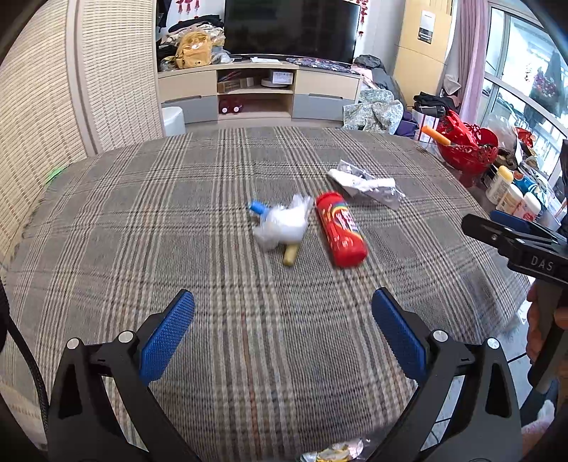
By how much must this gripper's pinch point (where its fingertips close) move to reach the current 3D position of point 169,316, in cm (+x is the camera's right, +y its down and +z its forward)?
(-5.0, 0.3, -4.9)

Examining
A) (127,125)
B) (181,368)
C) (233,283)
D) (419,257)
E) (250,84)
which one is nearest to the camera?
(181,368)

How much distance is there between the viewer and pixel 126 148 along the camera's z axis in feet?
1.234

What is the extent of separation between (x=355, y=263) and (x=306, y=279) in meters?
0.054

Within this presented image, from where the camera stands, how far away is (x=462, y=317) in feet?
0.575

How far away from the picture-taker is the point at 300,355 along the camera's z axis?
15.5cm

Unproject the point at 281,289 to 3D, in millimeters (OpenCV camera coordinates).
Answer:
(-3, 56, 196)

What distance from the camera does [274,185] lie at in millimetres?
302

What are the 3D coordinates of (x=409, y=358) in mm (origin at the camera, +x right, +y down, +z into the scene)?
(48, 49, 63)

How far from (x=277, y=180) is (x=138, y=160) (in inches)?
10.97

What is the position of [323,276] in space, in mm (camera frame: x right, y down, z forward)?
(38, 46, 210)

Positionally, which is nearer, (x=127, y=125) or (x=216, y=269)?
(x=216, y=269)

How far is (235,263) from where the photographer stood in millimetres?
210

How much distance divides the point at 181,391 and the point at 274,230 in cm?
16.5

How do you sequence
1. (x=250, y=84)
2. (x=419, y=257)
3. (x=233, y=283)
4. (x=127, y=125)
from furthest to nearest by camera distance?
(x=250, y=84)
(x=127, y=125)
(x=419, y=257)
(x=233, y=283)

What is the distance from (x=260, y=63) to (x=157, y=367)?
1.518 m

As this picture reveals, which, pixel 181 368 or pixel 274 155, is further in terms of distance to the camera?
pixel 274 155

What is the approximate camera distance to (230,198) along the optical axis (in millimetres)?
276

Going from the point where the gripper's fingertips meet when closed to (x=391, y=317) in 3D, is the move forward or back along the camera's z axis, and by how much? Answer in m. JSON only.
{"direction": "back", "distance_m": 0.047}

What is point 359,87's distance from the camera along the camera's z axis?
1262 millimetres

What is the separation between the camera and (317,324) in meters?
0.177

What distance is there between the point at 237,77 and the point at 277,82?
0.272m

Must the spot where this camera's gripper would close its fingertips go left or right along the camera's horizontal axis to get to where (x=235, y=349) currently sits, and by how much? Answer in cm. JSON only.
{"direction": "left", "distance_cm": 3.9}

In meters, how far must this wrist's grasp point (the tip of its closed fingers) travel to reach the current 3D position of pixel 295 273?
0.081

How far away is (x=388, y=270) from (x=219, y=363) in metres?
0.192

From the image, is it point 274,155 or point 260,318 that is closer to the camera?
point 260,318

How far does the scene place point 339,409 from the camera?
123 mm
